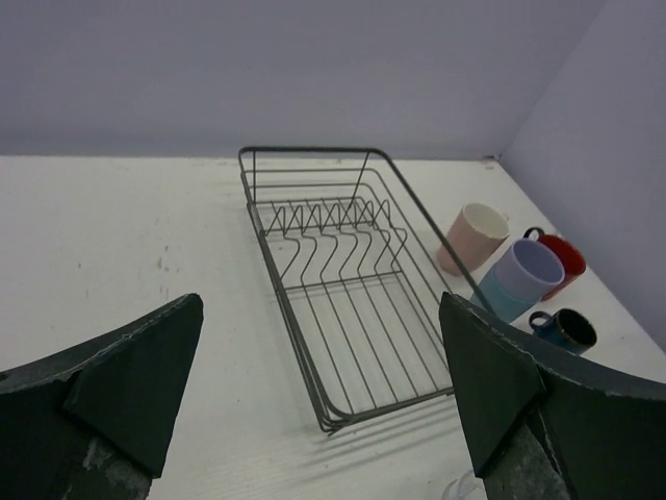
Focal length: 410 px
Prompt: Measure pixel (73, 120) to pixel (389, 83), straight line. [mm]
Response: About 554 millimeters.

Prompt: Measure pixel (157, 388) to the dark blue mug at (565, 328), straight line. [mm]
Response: About 618 millimeters.

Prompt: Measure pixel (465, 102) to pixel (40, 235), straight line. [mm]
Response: About 827 millimeters.

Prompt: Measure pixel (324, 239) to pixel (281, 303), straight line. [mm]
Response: About 154 millimeters.

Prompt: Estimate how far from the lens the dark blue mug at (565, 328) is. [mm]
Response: About 595 millimeters.

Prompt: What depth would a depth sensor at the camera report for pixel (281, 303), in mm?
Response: About 556 millimeters.

